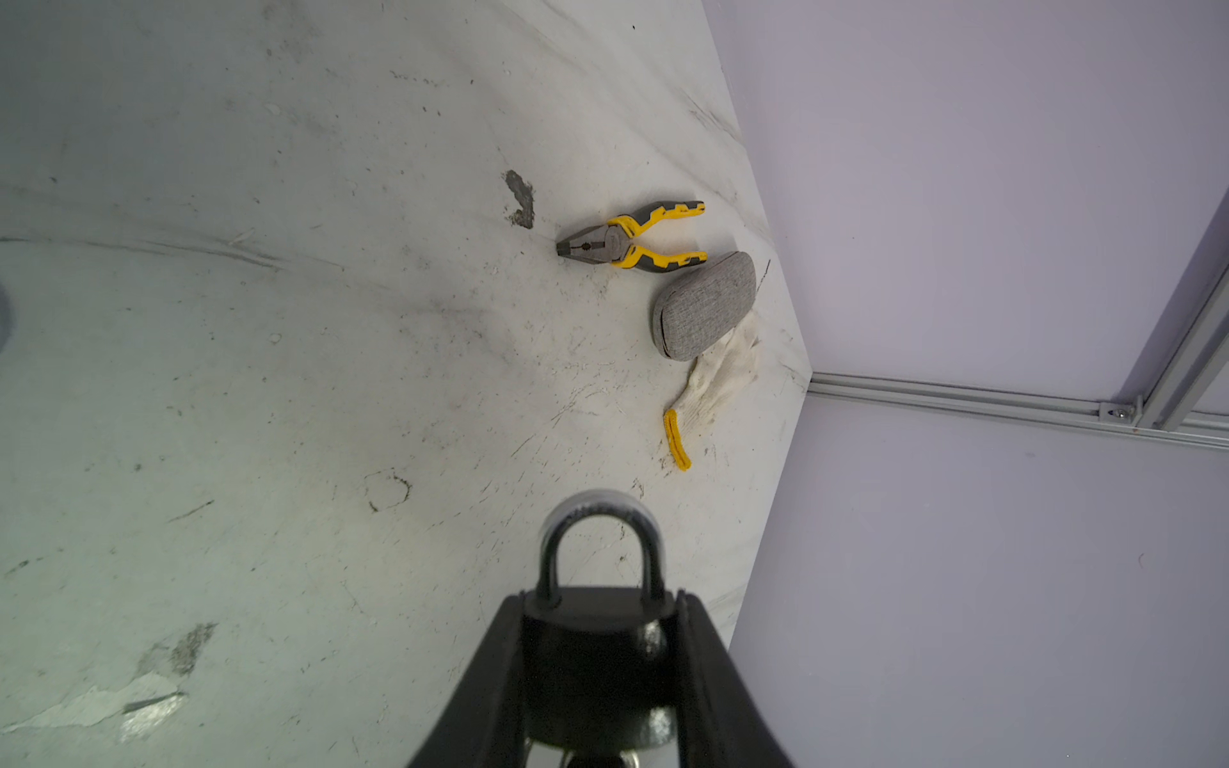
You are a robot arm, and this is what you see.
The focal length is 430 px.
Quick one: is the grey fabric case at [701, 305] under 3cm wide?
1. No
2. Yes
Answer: 1. No
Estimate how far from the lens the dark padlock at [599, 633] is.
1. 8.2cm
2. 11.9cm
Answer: 1. 8.2cm
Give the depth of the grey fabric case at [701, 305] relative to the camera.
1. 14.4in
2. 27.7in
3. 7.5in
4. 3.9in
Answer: 1. 14.4in
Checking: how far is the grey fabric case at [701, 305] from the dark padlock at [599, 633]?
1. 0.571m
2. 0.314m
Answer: 2. 0.314m
